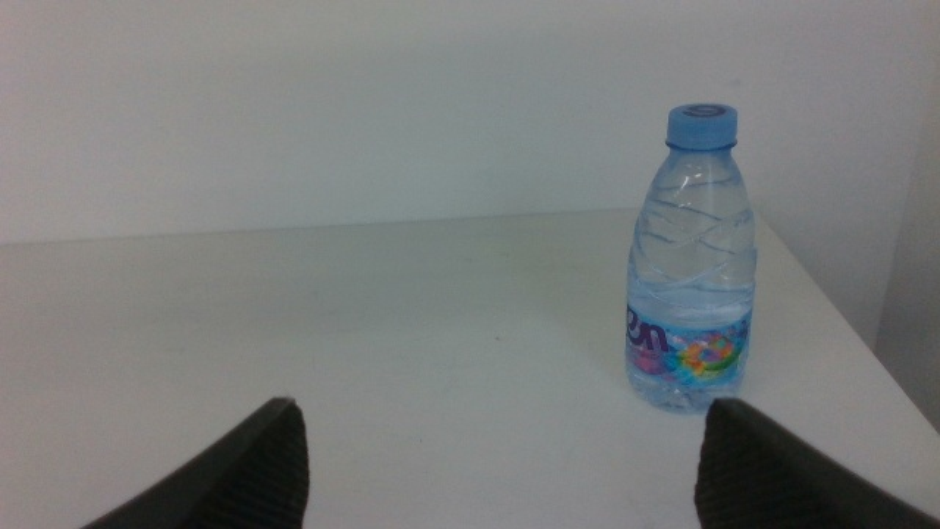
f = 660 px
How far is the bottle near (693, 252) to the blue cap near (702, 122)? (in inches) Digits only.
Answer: 2.5
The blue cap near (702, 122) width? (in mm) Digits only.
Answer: 31
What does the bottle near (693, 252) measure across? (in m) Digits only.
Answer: 0.063
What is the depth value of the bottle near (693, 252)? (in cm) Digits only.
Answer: 33.6
